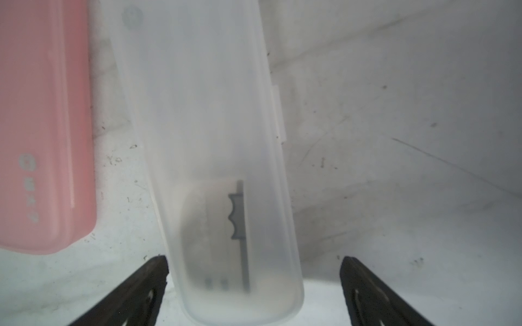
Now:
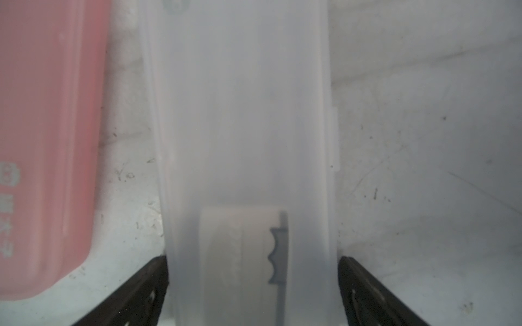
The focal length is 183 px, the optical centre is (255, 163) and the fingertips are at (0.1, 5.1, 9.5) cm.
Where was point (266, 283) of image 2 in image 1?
[230, 239]
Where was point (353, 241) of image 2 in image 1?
[305, 206]
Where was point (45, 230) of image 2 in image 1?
[61, 204]
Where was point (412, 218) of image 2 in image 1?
[359, 182]
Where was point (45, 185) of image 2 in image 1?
[57, 170]
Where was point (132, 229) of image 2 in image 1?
[125, 203]
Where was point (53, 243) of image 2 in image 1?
[68, 214]
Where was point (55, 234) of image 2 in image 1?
[68, 207]
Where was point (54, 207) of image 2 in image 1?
[65, 186]
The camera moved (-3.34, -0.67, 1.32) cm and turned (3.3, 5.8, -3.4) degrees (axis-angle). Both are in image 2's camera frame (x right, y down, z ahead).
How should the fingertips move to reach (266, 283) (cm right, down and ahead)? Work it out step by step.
Same point in image 1: (230, 239)
Lens distortion: small
Corrected for the turn = (230, 239) rotated by (-3.3, -5.8, 3.4) degrees = (205, 251)
Parallax in x = 205 - 266 = -61 px
Pixels from centre = 205 - 255 = -50 px
Depth = (focal length * move right - pixels from centre * move ahead) / parallax = (183 * (-3.34) - (-50) * 1.32) / (-61) = (-611.22 - (-66)) / (-61) = -545.22 / (-61) = 8.9 cm
Right of the camera ~ 0.6 cm
Down from the camera ~ 5.5 cm
Offset = (right, down, depth) - fingertips = (0.6, 5.5, 8.9) - (0.1, 5.1, 9.5) = (0.5, 0.4, -0.6) cm
Between the fingers? yes
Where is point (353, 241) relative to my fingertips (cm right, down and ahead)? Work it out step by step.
Same point in image 1: (305, 206)
Lens distortion: small
Corrected for the turn = (305, 206) rotated by (-3.3, -5.8, 3.4) degrees = (283, 219)
Parallax in x = 283 - 353 = -70 px
Pixels from centre = 283 - 255 = 28 px
Depth = (focal length * move right - pixels from centre * move ahead) / parallax = (183 * (-3.34) - 28 * 1.32) / (-70) = (-611.22 - 36.96) / (-70) = -648.18 / (-70) = 9.3 cm
Right of the camera ~ 5.0 cm
Down from the camera ~ 3.7 cm
Offset = (right, down, depth) - fingertips = (5.0, 3.7, 9.3) - (0.1, 5.1, 9.5) = (4.9, -1.4, -0.2) cm
Between the fingers? maybe
